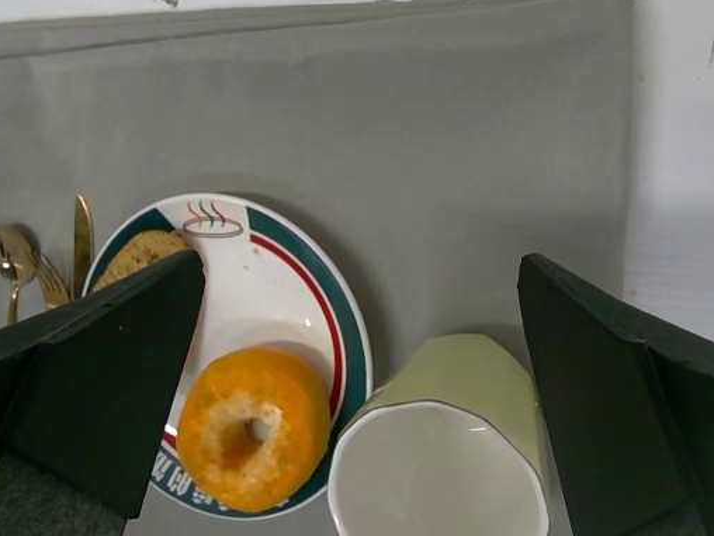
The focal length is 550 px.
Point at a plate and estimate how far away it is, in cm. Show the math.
Location: (274, 290)
Edge pixels: (185, 195), (293, 509)
Apparent size = √((293 - 185)² + (509 - 195)²) = 332 px
True size ≈ 19.4 cm
Distance = focal length · true size / apparent size = 550 · 19.4 / 332 = 32.1 cm
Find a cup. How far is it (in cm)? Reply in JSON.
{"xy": [437, 459], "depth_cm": 22.8}
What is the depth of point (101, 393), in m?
0.10
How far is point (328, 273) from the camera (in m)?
0.30
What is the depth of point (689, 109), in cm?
27.1
